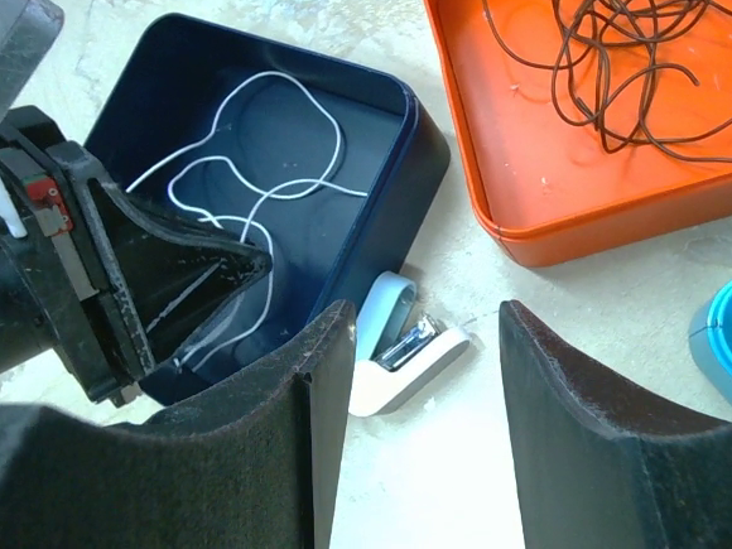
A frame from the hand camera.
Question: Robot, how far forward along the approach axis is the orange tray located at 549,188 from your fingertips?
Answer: 0.117m

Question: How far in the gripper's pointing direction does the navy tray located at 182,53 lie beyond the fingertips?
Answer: 0.223m

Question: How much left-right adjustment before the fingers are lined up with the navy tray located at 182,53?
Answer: 0.151m to the left

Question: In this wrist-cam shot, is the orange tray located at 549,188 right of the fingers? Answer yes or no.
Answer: Yes

